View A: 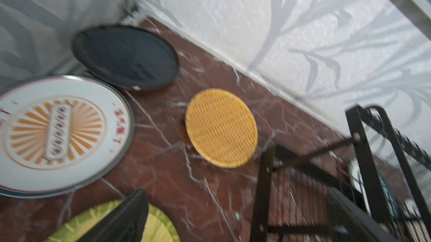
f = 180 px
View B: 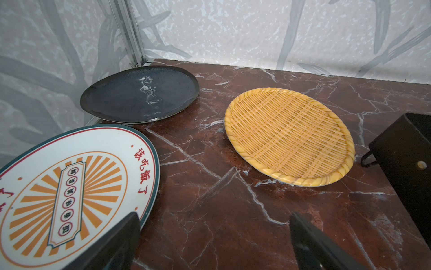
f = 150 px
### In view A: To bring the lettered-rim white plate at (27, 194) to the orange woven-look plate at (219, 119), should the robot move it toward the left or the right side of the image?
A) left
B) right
B) right

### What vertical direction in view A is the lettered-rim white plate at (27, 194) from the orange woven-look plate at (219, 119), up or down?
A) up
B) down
B) down

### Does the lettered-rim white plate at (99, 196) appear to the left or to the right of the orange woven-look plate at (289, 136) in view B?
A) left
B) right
A) left

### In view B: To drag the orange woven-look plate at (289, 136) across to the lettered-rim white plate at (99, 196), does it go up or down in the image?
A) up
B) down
B) down

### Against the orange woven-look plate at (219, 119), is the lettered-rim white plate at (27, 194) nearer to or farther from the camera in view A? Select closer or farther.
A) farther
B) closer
B) closer

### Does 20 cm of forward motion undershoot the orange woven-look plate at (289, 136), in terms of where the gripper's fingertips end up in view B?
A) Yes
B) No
B) No

